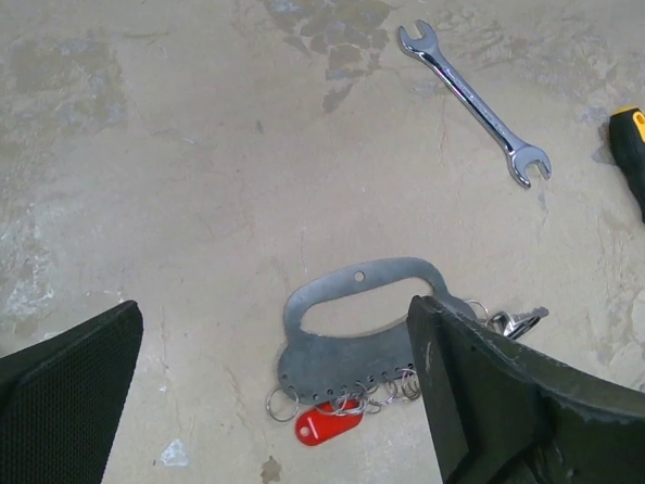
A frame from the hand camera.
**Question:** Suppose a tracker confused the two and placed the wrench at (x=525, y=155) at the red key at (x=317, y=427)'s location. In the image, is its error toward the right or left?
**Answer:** left

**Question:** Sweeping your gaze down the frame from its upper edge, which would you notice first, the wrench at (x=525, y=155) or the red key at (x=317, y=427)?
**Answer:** the wrench

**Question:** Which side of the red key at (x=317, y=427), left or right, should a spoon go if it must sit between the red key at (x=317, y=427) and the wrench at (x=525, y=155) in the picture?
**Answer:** right

